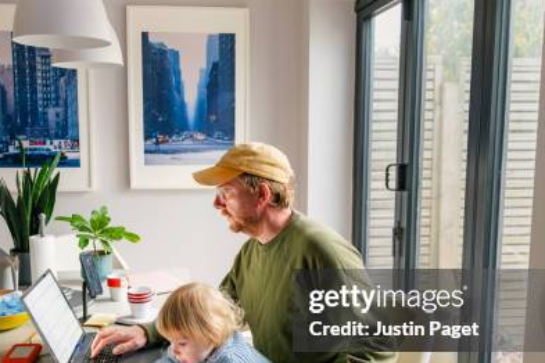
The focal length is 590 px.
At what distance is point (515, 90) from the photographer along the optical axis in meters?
1.84

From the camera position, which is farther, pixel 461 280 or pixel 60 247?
pixel 60 247

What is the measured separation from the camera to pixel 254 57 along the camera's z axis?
11.4 feet

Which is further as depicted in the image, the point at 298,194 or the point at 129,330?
the point at 298,194

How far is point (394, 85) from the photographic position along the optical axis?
2.75 meters

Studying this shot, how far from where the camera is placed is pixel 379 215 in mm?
2995

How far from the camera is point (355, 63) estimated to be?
326 centimetres

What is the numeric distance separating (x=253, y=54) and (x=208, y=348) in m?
2.39

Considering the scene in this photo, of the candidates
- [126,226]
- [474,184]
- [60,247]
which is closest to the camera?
[474,184]

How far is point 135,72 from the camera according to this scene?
130 inches

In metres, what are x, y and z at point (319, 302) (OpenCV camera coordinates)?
(0.12, 0.31, 1.52)

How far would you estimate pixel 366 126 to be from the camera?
316cm

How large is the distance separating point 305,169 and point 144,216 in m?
0.98

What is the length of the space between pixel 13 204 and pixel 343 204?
178cm

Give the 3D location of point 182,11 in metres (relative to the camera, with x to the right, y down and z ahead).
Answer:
(-0.51, -0.95, 3.32)

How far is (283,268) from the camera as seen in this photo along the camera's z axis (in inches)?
64.1

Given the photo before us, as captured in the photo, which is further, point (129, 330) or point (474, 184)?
point (474, 184)

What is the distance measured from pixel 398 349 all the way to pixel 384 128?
142 centimetres

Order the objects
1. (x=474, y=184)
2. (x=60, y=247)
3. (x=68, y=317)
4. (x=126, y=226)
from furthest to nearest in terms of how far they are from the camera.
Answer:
1. (x=126, y=226)
2. (x=60, y=247)
3. (x=474, y=184)
4. (x=68, y=317)

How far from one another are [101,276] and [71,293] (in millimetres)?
131

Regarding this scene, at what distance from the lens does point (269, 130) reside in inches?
138

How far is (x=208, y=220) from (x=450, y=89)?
1730 mm

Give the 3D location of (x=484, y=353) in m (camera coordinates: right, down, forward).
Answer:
(0.70, 0.57, 1.98)
